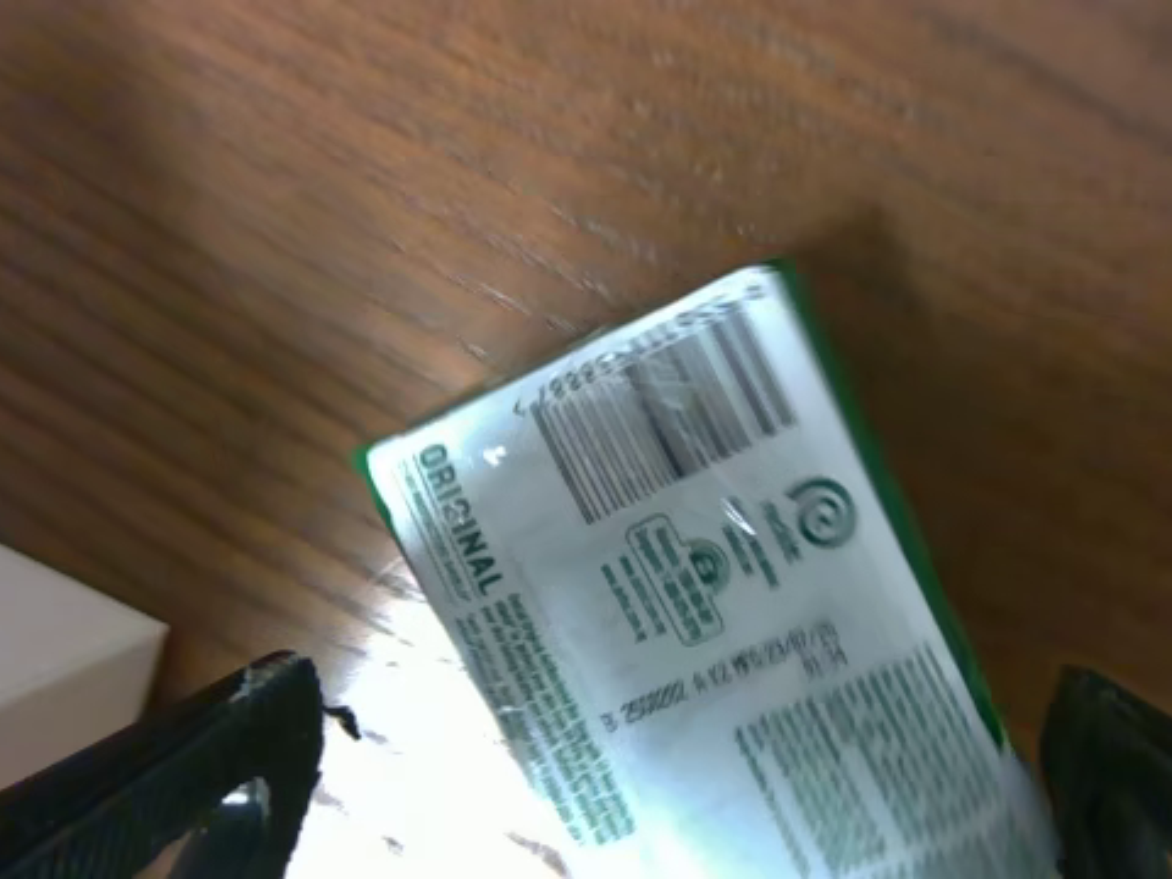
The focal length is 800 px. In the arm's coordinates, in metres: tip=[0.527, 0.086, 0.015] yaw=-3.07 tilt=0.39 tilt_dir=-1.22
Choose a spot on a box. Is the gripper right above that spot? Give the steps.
Box: pixel (648, 523)
Going straight down, the gripper lands at: (669, 726)
Error right in the image ≈ -0.001 m
Error up in the image ≈ 0.026 m
Image right, in the arm's axes = (cos(yaw), sin(yaw)) = (cos(-3.07), sin(-3.07)) = (-0.997, -0.072)
Image up, in the arm's axes = (-sin(yaw), cos(yaw)) = (0.072, -0.997)
Move = error right × image right + error up × image up = -0.001 × (-0.997, -0.072) + 0.026 × (0.072, -0.997) = (0.003, -0.026) m
Goal = tip + move = (0.527, 0.086) + (0.003, -0.026) = (0.530, 0.060) m
Length of the move = √(0.003² + (-0.026)²) = 0.026 m
Lined up (within 0.02 m)? 0.026 ≥ 0.02, so no
